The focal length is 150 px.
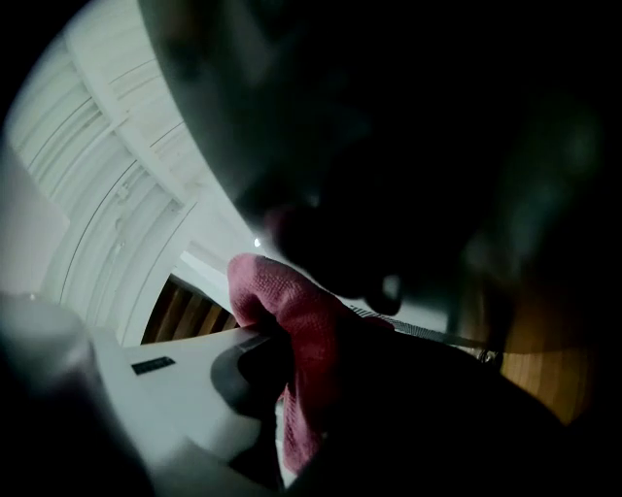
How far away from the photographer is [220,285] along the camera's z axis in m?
1.031

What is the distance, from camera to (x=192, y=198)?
46.85 inches

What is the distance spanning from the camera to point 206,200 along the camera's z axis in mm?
1297

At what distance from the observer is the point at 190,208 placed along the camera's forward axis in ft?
3.844

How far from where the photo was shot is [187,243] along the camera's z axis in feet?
4.013

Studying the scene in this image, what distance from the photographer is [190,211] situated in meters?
1.178

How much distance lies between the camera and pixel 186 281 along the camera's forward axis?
1.353 meters

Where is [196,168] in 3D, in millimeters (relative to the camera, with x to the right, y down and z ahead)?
(-1228, -850, 1277)

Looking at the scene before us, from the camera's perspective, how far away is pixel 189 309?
136.1 cm

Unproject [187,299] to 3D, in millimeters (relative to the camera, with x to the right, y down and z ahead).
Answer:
(-1409, 629, 1364)

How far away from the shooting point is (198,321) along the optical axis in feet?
4.675
